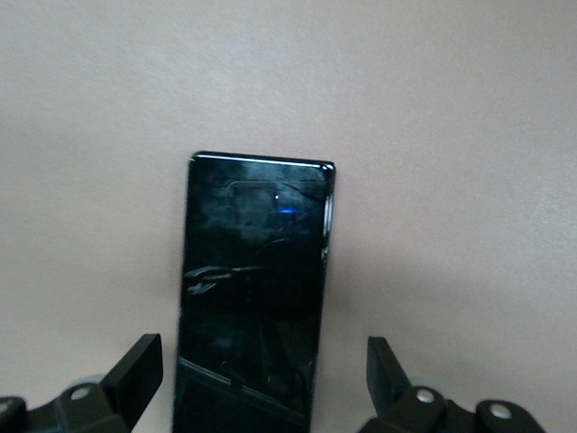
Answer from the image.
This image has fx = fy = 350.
what is distance of pixel [284, 264] to the camera
Roughly is fine.
It's 168 mm away.

From this vantage point, how far off is the phone near [257, 290]? Roughly is fine.
170 mm, roughly.

Which is the far one, pixel [511, 216] or pixel [96, 406]?
It's pixel [511, 216].

In this picture, how far from the camera is pixel [95, 282]? Roughly is fine.
It's about 184 mm away.

